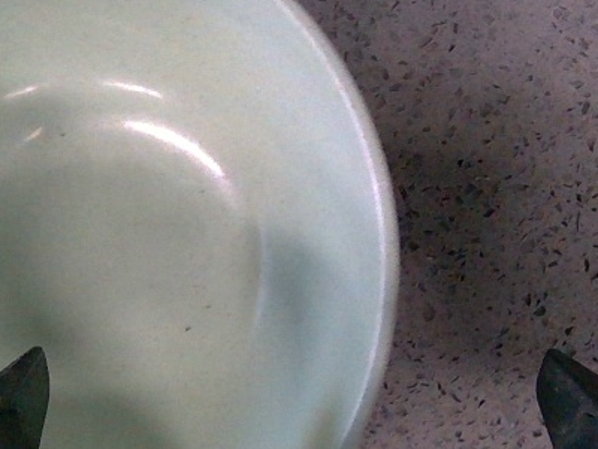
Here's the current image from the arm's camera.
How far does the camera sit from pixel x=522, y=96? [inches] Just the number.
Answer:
6.2
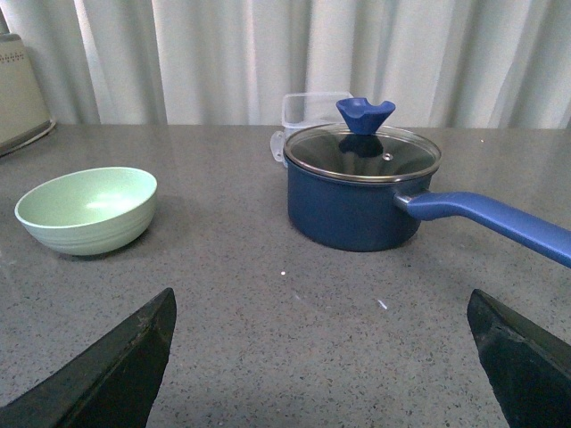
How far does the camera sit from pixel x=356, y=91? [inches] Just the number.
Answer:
29.4
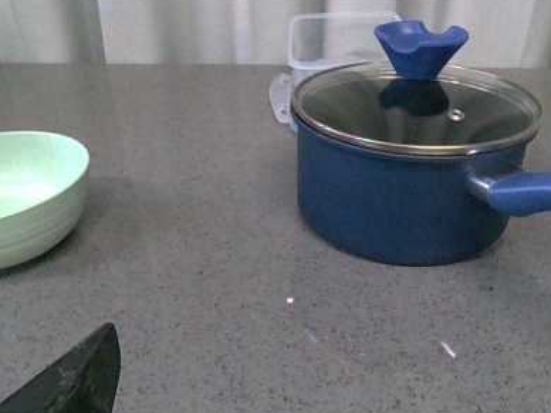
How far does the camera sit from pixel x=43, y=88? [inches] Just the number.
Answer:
28.0
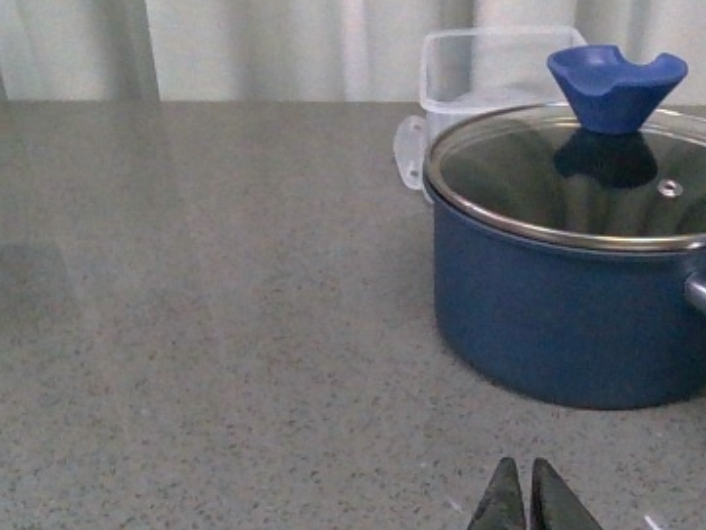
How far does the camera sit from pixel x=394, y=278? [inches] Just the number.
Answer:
18.1
